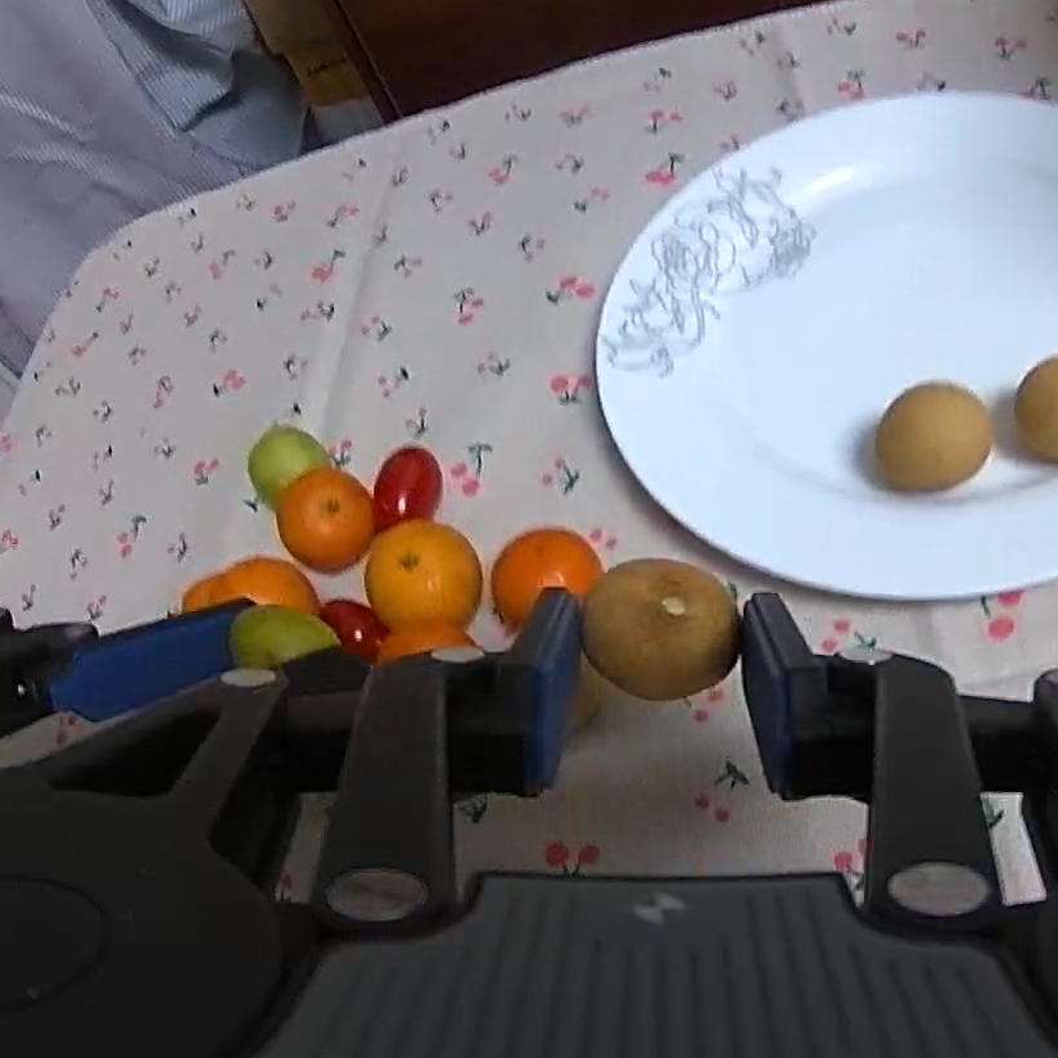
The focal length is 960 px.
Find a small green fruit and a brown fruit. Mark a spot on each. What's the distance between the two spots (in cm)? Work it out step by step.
Small green fruit: at (280, 455), depth ≈ 30.1 cm
Brown fruit: at (658, 623), depth ≈ 13.9 cm
Difference in the image plane ≈ 12.6 cm
Depth difference = 30.1 - 13.9 = 16.2 cm
Total distance = √(difference in the image plane² + depth difference²) = √(12.6² + 16.2²) = 20.5 cm
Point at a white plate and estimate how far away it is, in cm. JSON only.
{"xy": [886, 245], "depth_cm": 30.9}
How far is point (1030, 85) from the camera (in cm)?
35.0
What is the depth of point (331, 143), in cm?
72.5
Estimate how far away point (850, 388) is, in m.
0.276
